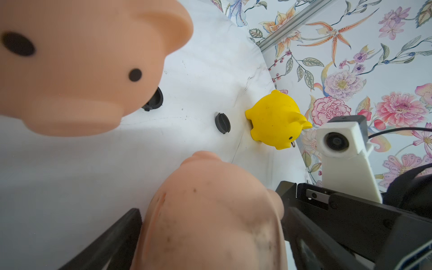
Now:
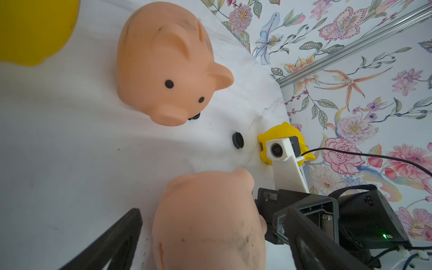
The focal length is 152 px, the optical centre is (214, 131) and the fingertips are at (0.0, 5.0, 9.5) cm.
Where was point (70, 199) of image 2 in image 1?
out of view
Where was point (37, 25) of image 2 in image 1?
out of view
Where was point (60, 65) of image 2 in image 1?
out of view
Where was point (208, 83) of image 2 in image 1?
[143, 38]
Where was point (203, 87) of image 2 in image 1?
[133, 48]
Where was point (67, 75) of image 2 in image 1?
out of view
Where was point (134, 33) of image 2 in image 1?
out of view
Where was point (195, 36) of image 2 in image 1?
out of view
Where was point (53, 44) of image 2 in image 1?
out of view
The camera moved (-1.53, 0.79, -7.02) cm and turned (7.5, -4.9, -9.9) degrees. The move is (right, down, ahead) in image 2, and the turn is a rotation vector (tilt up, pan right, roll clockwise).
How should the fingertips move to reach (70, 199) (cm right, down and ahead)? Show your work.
Match in image 1: out of view, so can't triangulate
Depth ≈ 12.1 cm
Right of the camera ≈ -11.5 cm
Down from the camera ≈ 5.1 cm
From the fingertips = (right, down, depth) - fingertips = (-11.5, 5.1, 12.1) - (0.0, 5.0, 9.5) = (-11.5, 0.1, 2.6) cm
Is that point where the fingertips would close? no
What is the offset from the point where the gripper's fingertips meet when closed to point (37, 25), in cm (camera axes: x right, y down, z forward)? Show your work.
Match in image 1: out of view, so can't triangulate
Depth ≈ 8.9 cm
Right of the camera ≈ -10.5 cm
Down from the camera ≈ -5.9 cm
From the fingertips = (right, down, depth) - fingertips = (-10.5, -5.9, 8.9) - (0.0, 5.0, 9.5) = (-10.5, -10.9, -0.6) cm
Is that point where the fingertips would close? no
